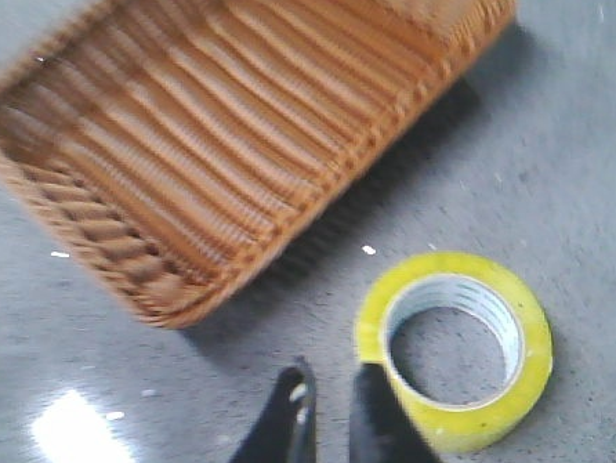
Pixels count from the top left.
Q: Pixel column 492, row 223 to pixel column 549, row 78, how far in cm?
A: 13.0
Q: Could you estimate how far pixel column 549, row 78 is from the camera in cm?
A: 50.6
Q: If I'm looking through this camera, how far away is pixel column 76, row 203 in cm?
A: 46.2
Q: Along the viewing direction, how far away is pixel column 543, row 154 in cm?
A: 48.0
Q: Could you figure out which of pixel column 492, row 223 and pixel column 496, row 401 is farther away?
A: pixel column 492, row 223
